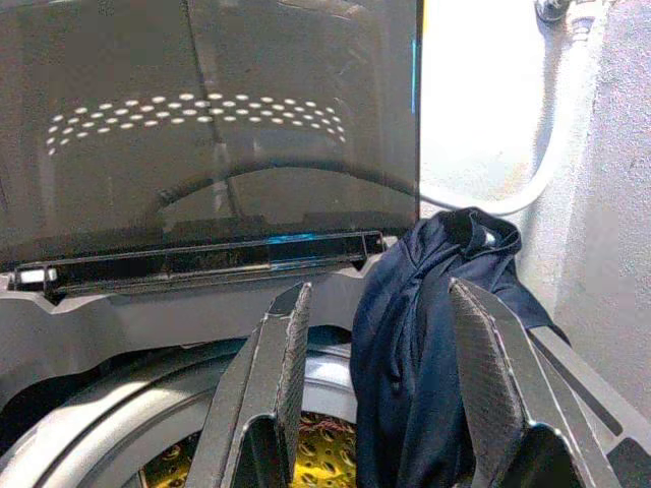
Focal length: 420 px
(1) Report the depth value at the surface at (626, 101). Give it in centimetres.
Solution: roughly 59.0 cm
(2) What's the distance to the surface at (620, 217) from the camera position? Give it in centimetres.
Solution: roughly 60.7 cm
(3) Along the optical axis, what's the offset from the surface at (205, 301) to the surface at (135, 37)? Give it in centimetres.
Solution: roughly -6.8 cm
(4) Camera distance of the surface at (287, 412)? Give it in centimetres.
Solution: roughly 7.4 cm
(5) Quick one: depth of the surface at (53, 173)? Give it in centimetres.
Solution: roughly 36.9 cm
